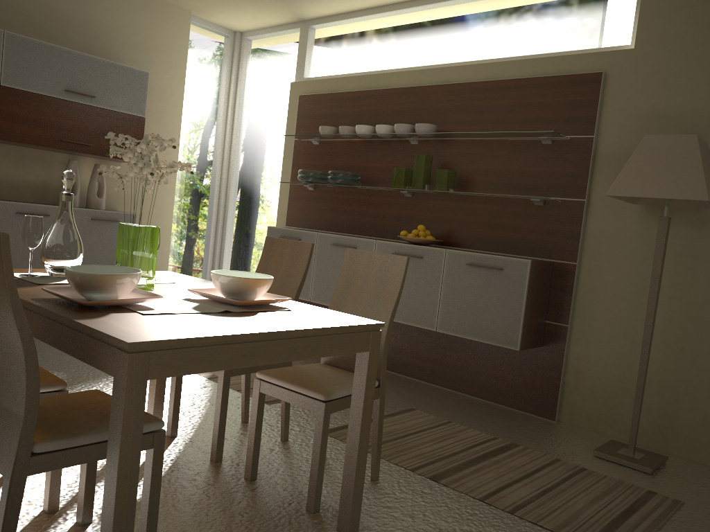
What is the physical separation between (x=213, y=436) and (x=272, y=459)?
304mm

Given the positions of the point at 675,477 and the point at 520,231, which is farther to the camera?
the point at 520,231

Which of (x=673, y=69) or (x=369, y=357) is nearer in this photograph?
(x=369, y=357)

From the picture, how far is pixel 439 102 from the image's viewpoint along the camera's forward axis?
15.2 ft

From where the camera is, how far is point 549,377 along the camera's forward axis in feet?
13.2

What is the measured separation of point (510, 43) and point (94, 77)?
10.7 feet

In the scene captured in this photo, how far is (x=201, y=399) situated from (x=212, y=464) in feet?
3.15

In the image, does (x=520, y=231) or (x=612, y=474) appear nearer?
(x=612, y=474)

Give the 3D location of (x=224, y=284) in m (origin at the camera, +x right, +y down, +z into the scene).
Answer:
(-0.46, 0.07, 2.19)

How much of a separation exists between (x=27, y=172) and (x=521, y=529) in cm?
456

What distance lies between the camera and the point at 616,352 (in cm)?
380

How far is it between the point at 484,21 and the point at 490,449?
3.09 meters

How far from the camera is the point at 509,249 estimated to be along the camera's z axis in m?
4.24

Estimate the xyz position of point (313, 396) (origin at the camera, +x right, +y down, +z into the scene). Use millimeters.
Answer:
(-163, 509, 2396)

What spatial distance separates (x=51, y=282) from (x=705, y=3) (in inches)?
146

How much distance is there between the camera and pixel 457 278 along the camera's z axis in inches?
162

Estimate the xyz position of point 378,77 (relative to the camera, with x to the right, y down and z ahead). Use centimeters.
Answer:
(19, -156, 509)

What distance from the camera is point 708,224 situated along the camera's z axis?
11.4 ft

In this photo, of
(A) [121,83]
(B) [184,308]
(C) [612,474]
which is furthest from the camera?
(A) [121,83]

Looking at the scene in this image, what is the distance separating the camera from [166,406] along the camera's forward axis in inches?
136

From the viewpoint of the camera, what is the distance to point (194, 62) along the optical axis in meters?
6.14

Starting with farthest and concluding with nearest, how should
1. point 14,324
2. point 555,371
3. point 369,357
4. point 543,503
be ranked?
point 555,371 > point 543,503 > point 369,357 > point 14,324

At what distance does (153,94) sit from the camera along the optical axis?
573cm
